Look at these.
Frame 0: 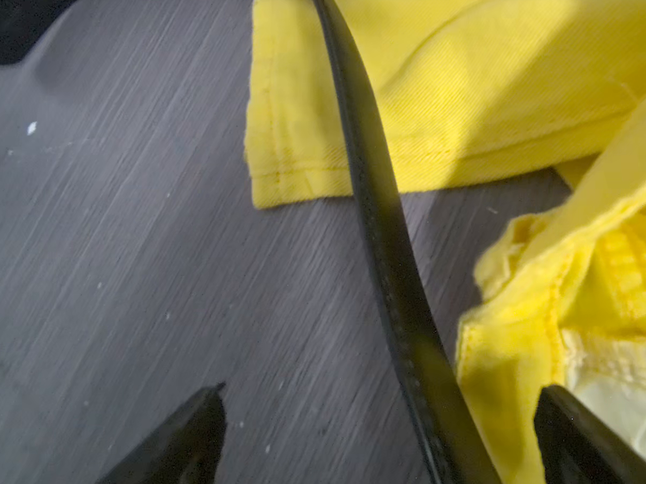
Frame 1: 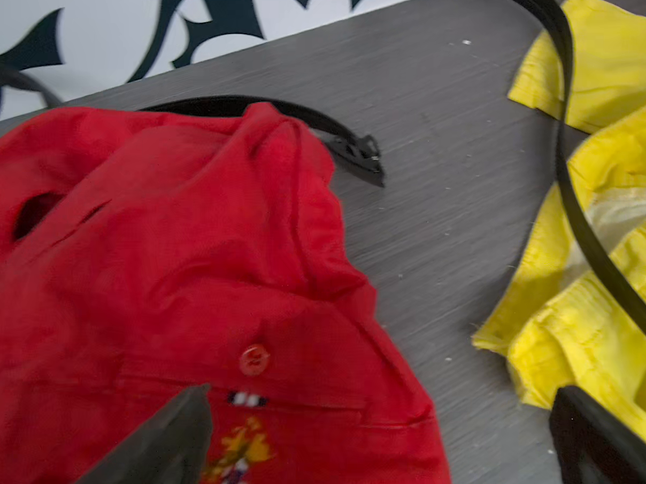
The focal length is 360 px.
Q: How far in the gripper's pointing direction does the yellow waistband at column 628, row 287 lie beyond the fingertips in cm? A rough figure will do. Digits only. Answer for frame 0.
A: 2
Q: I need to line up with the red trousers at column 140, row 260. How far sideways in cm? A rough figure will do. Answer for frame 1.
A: 11 left
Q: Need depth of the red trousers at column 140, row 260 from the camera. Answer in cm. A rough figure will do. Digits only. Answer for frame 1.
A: 17
